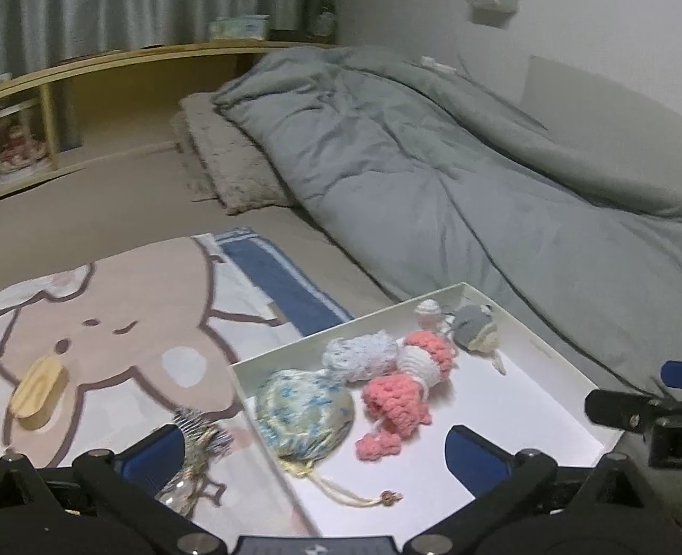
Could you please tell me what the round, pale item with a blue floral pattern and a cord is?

A small drawstring pouch

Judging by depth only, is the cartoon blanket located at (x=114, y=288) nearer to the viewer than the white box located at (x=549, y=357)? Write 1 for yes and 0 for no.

0

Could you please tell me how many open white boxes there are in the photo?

There is one open white box.

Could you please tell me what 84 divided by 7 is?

12

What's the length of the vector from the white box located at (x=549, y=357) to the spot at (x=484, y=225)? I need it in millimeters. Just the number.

201

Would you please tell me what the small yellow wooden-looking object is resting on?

The cartoon blanket

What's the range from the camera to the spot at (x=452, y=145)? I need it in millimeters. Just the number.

686

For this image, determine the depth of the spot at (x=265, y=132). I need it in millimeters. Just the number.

728

